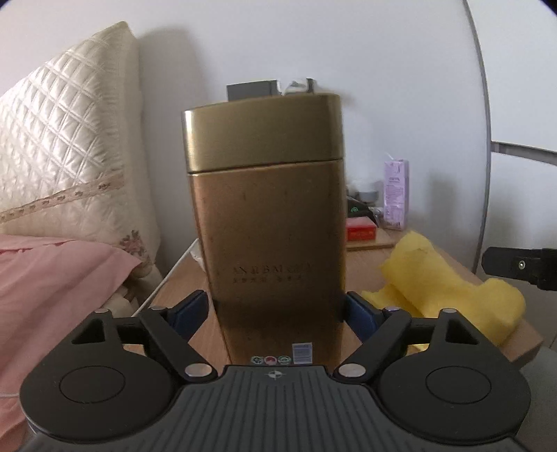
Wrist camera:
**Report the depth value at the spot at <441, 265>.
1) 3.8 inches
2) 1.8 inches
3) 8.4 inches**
3

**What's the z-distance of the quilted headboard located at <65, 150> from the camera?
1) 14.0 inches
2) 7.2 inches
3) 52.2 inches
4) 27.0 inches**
1

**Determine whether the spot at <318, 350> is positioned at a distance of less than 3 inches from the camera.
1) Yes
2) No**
2

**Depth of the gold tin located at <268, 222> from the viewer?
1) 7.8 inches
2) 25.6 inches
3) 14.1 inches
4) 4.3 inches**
4

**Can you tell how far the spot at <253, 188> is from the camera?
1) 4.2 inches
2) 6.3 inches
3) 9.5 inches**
1

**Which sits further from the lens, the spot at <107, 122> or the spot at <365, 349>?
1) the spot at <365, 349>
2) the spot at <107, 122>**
2

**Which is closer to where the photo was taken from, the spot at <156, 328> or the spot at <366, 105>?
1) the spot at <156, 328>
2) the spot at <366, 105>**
1

